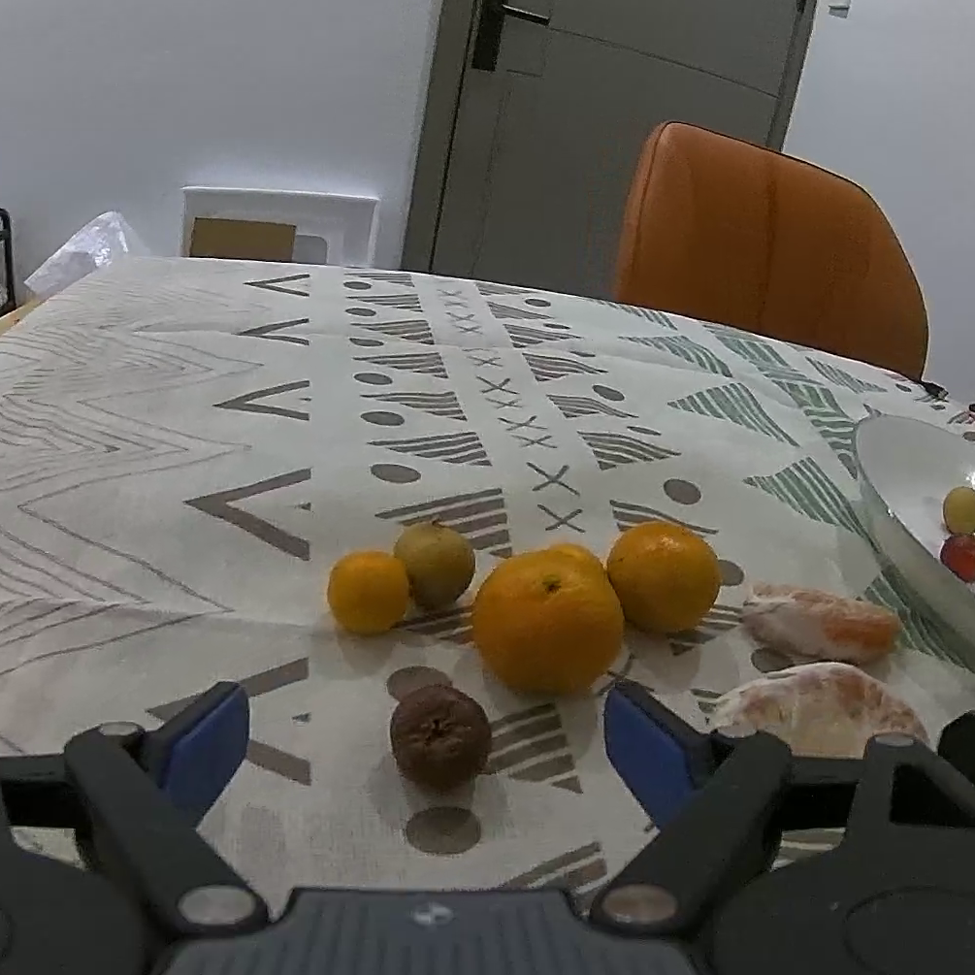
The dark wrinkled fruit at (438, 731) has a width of 2.4 cm.
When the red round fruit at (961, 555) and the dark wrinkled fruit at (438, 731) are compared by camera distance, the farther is the red round fruit.
